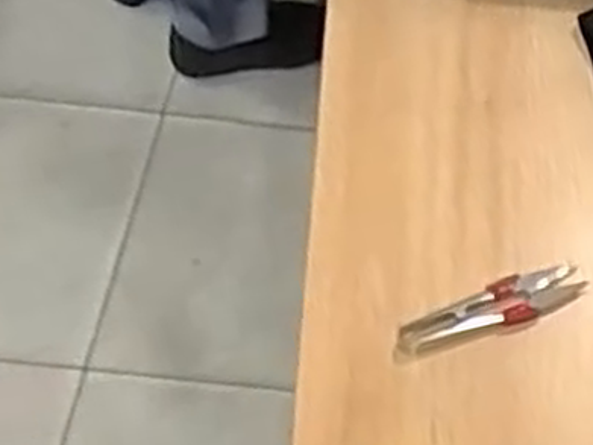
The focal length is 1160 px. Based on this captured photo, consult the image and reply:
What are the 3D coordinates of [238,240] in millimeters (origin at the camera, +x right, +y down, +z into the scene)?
(-70, 24, 1499)

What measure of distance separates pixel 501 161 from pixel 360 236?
0.311ft

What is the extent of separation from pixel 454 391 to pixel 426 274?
2.77 inches

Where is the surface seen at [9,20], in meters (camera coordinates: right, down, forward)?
(-0.391, -0.278, 1.738)

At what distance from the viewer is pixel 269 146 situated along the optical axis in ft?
5.13

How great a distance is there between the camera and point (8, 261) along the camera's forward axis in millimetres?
1531

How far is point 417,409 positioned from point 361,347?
0.05 m

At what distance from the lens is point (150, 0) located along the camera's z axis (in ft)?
5.49

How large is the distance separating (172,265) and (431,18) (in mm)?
835

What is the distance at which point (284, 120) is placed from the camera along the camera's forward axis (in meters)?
1.58

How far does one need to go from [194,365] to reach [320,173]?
0.80 metres

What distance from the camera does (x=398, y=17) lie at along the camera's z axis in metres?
0.72

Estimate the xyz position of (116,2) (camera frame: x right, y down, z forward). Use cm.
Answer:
(-24.3, -30.3, 170.9)

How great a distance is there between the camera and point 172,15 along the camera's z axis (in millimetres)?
1575

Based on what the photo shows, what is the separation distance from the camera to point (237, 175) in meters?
1.56

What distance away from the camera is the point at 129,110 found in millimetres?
1647

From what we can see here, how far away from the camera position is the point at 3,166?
161.6 cm

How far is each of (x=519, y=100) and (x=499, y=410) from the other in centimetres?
20.6
